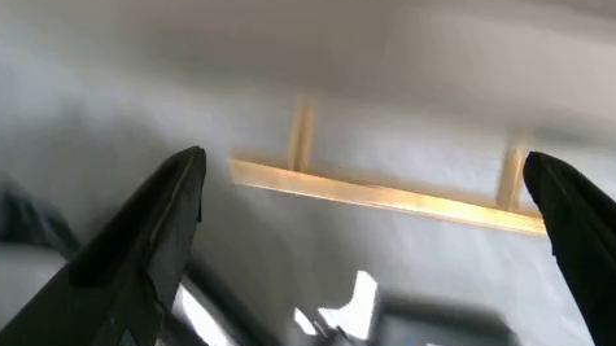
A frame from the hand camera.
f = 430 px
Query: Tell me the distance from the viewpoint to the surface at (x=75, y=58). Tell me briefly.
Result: Somewhere near 64.2cm.
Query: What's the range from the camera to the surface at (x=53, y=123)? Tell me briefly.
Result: Roughly 64.1cm from the viewpoint.
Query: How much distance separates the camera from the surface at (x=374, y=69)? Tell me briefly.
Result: Roughly 62.9cm.
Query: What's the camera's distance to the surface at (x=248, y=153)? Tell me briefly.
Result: Looks like 64.7cm.
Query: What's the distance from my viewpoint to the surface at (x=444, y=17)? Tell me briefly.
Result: Roughly 59.0cm.
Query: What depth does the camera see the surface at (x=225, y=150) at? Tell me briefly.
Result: Somewhere near 64.5cm.
